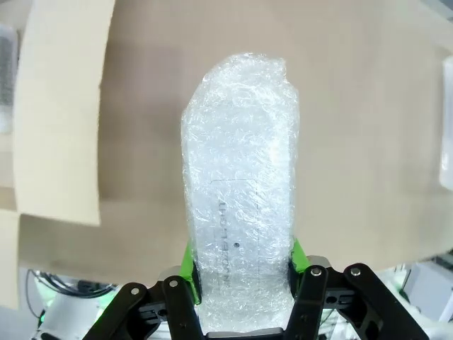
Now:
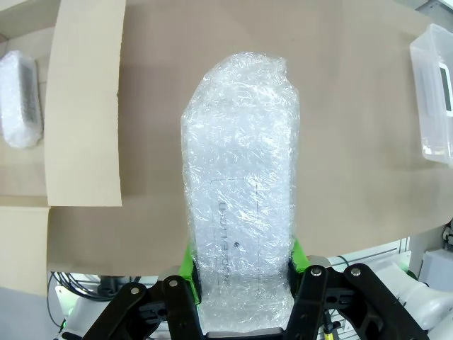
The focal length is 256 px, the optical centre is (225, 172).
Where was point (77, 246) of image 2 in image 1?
[54, 247]
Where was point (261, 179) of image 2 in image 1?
moved
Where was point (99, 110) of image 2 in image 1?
[77, 105]
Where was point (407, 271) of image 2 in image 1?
[399, 290]
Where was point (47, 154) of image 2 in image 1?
[16, 153]
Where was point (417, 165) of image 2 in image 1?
[433, 191]
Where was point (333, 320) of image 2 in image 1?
[319, 333]
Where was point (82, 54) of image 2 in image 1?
[63, 29]
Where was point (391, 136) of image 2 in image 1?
[413, 158]
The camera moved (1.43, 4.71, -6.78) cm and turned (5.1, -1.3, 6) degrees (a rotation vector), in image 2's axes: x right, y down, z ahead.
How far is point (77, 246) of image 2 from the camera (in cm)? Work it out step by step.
In image 1: (54, 247)
Lens distortion: too large to triangulate
Depth by eye ≈ 40.8 cm
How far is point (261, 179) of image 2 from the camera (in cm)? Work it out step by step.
In image 1: it moved, so can't triangulate
Depth by eye ≈ 11.0 cm
